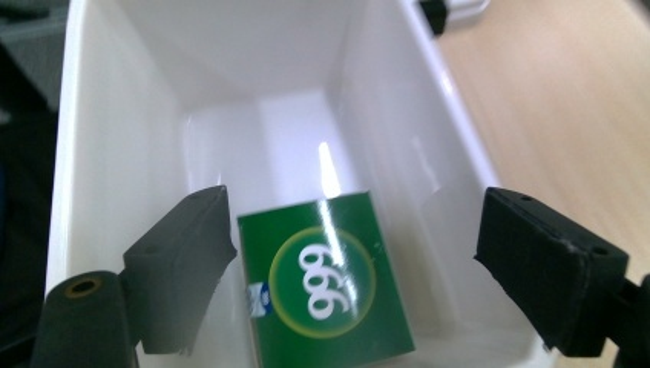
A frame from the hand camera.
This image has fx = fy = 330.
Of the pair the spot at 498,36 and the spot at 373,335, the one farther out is the spot at 498,36.
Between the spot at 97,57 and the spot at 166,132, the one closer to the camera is the spot at 97,57.
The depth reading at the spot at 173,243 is 6.8 centimetres.
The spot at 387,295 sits 16.1 centimetres from the camera.
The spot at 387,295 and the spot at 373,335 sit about 1.9 centimetres from each other.
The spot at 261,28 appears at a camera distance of 23.5 centimetres.
